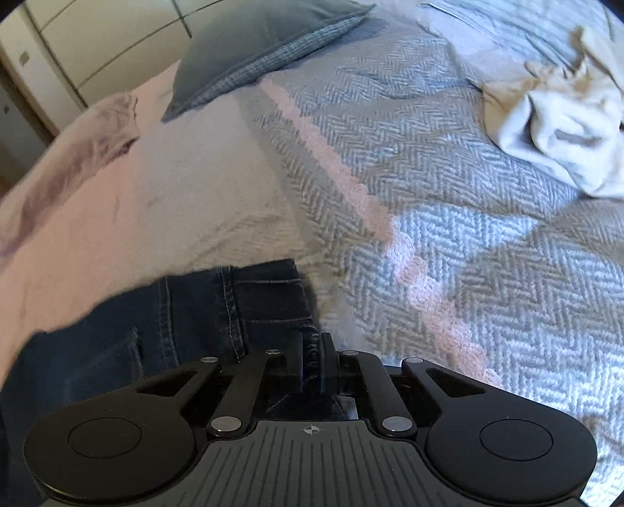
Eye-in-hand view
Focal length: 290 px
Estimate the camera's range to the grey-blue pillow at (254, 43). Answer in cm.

38.4

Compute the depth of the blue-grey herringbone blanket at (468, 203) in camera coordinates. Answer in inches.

7.4

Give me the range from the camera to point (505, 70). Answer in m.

0.241

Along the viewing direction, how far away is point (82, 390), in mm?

180

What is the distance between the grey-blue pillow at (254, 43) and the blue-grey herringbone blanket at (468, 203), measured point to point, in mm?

458

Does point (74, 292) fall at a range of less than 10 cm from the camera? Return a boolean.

False

